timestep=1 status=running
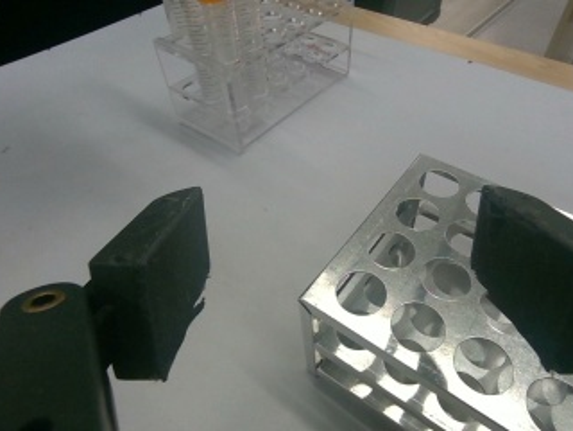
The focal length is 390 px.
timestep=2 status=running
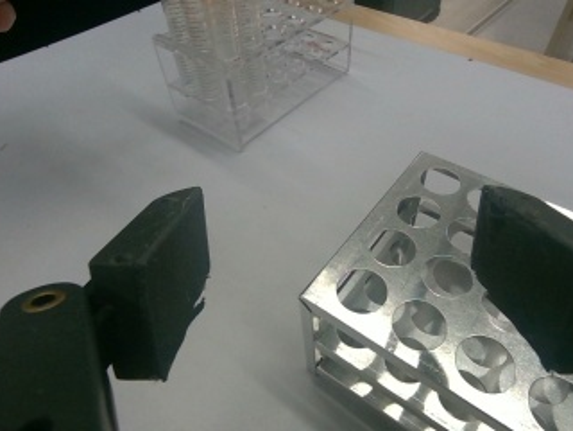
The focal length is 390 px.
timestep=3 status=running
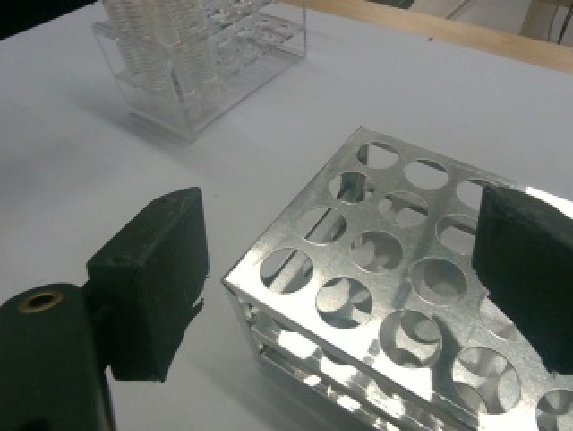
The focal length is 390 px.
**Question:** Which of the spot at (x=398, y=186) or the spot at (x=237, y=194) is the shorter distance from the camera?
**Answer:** spot at (x=398, y=186)

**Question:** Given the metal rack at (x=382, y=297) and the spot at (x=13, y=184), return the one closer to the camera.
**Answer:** metal rack at (x=382, y=297)

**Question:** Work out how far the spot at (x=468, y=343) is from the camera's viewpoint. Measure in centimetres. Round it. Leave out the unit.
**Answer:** 11

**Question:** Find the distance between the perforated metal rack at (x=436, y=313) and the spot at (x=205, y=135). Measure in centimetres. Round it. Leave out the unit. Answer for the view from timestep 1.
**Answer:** 26

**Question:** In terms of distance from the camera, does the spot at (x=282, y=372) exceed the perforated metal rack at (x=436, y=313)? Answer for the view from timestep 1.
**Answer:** yes

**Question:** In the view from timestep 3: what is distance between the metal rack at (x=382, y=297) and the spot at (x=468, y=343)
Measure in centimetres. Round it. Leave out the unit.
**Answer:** 3

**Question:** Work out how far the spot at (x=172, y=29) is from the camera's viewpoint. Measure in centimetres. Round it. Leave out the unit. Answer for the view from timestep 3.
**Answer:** 26

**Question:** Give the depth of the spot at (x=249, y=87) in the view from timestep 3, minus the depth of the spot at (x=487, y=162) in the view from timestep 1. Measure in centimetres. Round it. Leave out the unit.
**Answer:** 5

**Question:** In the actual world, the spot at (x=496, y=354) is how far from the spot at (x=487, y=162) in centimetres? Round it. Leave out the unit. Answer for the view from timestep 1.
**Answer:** 21

